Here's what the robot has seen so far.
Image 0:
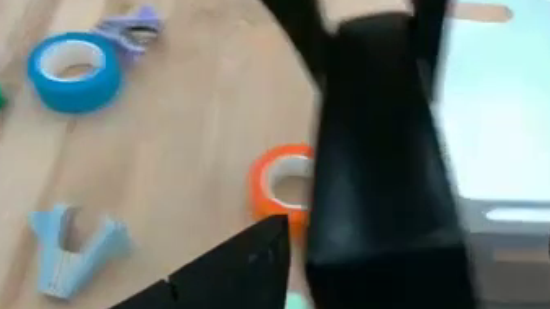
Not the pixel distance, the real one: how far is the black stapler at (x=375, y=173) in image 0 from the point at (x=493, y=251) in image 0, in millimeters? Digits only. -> 226
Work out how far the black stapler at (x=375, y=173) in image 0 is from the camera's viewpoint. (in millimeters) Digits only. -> 107
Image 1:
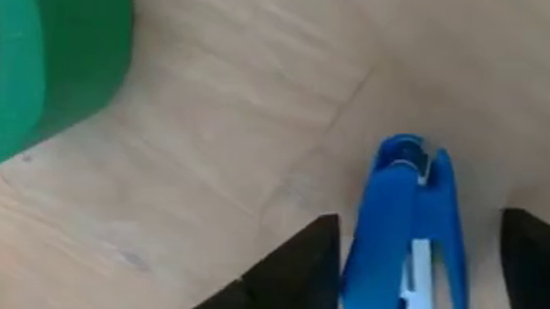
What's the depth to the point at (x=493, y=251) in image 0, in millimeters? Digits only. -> 297
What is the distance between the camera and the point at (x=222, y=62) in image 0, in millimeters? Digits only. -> 457
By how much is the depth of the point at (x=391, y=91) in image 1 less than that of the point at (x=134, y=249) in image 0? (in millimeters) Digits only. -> 263
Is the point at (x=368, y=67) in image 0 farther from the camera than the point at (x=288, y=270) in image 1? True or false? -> true
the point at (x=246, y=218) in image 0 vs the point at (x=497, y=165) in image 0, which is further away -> point at (x=246, y=218) in image 0
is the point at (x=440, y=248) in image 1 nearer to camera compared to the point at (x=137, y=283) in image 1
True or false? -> true
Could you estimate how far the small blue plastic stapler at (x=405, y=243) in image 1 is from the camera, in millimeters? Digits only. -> 93
